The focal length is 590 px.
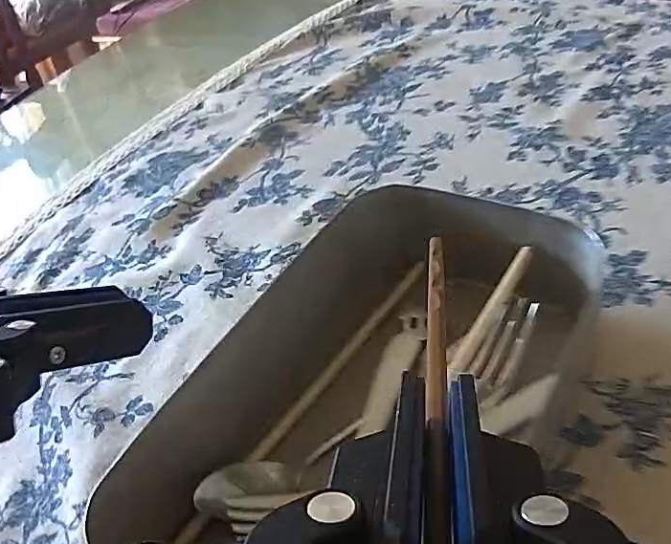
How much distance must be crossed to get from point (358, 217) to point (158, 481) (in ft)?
0.485

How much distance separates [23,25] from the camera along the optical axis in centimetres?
155.4

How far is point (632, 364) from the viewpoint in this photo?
0.761ft

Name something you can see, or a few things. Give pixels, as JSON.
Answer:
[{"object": "brown chopstick", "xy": [436, 312]}]

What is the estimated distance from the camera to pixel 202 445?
22.6cm

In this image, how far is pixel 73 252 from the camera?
0.408 m

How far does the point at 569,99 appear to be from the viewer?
403 mm

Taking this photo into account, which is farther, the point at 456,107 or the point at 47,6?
the point at 47,6

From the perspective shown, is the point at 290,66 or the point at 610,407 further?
the point at 290,66

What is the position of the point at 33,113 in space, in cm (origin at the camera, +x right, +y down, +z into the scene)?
(-40.9, -20.2, 69.3)

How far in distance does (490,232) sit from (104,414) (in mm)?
211

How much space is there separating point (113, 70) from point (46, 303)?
2.141 feet

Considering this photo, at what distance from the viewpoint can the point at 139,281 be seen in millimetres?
358

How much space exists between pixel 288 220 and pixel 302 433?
156 mm

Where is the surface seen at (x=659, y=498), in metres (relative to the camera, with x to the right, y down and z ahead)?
(0.118, 0.088, 0.185)

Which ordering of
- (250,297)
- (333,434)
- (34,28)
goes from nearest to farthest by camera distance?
(333,434) < (250,297) < (34,28)

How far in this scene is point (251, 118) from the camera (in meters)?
0.494

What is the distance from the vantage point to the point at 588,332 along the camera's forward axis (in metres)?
0.212
